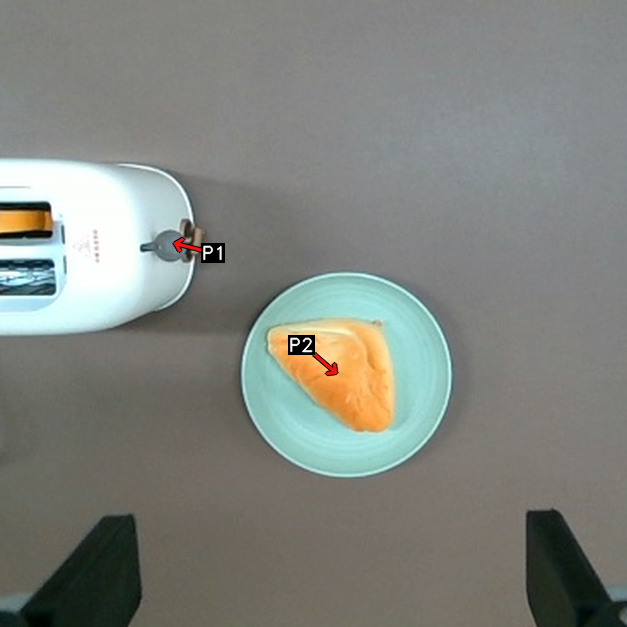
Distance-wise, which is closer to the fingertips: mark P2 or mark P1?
mark P1
